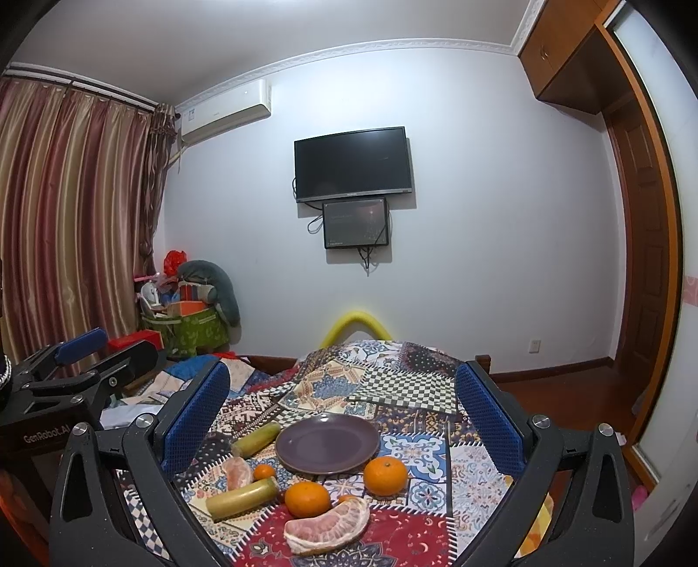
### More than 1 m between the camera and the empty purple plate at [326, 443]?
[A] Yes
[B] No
B

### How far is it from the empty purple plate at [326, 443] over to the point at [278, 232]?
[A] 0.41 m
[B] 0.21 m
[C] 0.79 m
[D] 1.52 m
D

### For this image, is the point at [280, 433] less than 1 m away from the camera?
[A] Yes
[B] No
A

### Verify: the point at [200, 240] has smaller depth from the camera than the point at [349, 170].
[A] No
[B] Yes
A

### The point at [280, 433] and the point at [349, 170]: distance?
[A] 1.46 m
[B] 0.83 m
A

